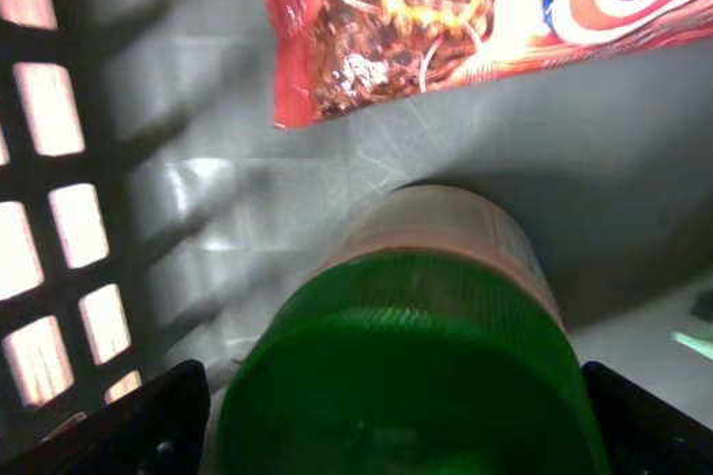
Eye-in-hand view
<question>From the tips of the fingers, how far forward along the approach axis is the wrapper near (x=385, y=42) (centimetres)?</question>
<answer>about 5.7 cm</answer>
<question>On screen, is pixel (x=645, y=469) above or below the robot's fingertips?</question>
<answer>below</answer>
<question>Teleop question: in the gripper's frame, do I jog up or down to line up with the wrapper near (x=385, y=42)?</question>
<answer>up</answer>
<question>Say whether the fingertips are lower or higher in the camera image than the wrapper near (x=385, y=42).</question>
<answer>lower</answer>
